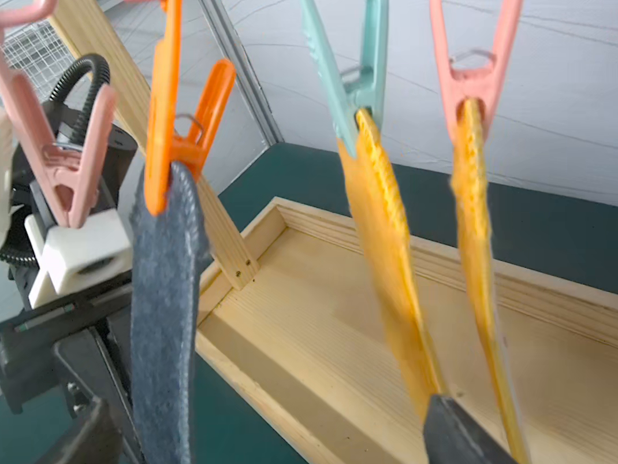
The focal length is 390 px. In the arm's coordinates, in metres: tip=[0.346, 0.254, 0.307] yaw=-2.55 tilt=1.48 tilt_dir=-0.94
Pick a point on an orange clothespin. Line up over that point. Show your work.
Orange clothespin: at (162, 122)
Where the gripper would land: below the image
Error right in the image ≈ -0.015 m
Error up in the image ≈ 0.066 m
Image right, in the arm's axes = (cos(yaw), sin(yaw)) = (cos(-2.55), sin(-2.55)) = (-0.830, -0.558)
Image up, in the arm's axes = (-sin(yaw), cos(yaw)) = (0.558, -0.830)
Move = error right * image right + error up * image up = -0.015 * (-0.830, -0.558) + 0.066 * (0.558, -0.830) = (0.049, -0.046) m
Goal = tip + move = (0.346, 0.254) + (0.049, -0.046) = (0.395, 0.208) m
Length of the move = sqrt(0.049^2 + (-0.046)^2) = 0.067 m
Lined up before the move (within 0.02 m)? 0.067 >= 0.02, so no
